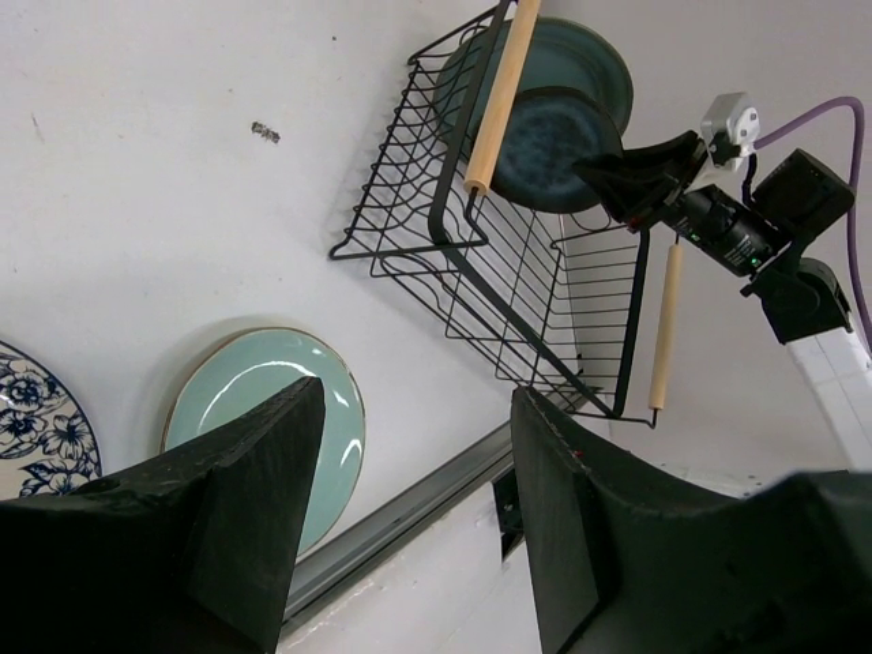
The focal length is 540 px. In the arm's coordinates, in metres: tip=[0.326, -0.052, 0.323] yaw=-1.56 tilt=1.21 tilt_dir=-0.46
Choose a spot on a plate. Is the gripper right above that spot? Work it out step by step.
Plate: at (259, 361)
Where the gripper would land: (66, 386)
Gap right in the picture ≈ 0.135 m
Gap up in the picture ≈ 0.023 m
Picture right, in the arm's axes = (cos(yaw), sin(yaw)) = (cos(-1.56), sin(-1.56)) = (0.011, -1.000)
Picture up, in the arm's axes = (-sin(yaw), cos(yaw)) = (1.000, 0.011)
Move = gap right · picture right + gap up · picture up = 0.135 · (0.011, -1.000) + 0.023 · (1.000, 0.011) = (0.024, -0.135) m
New position = tip + move = (0.326, -0.052) + (0.024, -0.135) = (0.350, -0.187) m
Distance to move = √(0.024² + (-0.135)²) = 0.137 m
Lined up (within 0.02 m)? 0.137 ≥ 0.02, so no
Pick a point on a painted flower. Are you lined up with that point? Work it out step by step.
Painted flower: at (71, 439)
Where the gripper would land: (66, 386)
Gap right in the picture ≈ 0.001 m
Gap up in the picture ≈ -0.033 m
Picture right, in the arm's axes = (cos(yaw), sin(yaw)) = (cos(-1.56), sin(-1.56)) = (0.011, -1.000)
Picture up, in the arm's axes = (-sin(yaw), cos(yaw)) = (1.000, 0.011)
Move = gap right · picture right + gap up · picture up = 0.001 · (0.011, -1.000) + (-0.033) · (1.000, 0.011) = (-0.033, -0.001) m
New position = tip + move = (0.326, -0.052) + (-0.033, -0.001) = (0.293, -0.053) m
Distance to move = √((-0.033)² + (-0.001)²) = 0.033 m
Lined up (within 0.02 m)? 0.033 ≥ 0.02, so no
